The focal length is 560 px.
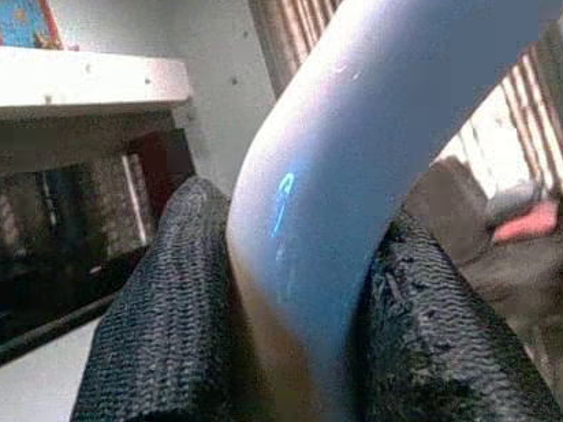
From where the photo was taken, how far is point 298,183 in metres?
0.071

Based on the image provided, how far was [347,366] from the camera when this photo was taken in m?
0.075

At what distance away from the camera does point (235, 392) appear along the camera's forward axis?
0.253ft

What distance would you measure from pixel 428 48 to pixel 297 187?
0.079 ft

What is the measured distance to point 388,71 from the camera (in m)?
0.070

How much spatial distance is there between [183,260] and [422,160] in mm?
34

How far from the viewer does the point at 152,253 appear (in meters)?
0.073

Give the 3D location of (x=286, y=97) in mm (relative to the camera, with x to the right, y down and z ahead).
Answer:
(1, -16, 77)

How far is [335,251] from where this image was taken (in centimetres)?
7.1

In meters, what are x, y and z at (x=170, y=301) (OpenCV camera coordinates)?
(-0.013, 0.010, 0.062)

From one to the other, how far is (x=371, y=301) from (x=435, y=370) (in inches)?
0.58

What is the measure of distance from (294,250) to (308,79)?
0.023m

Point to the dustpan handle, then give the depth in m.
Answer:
(395, 118), 0.071 m

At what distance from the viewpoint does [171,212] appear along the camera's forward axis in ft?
0.274

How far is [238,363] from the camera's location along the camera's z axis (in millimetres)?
76
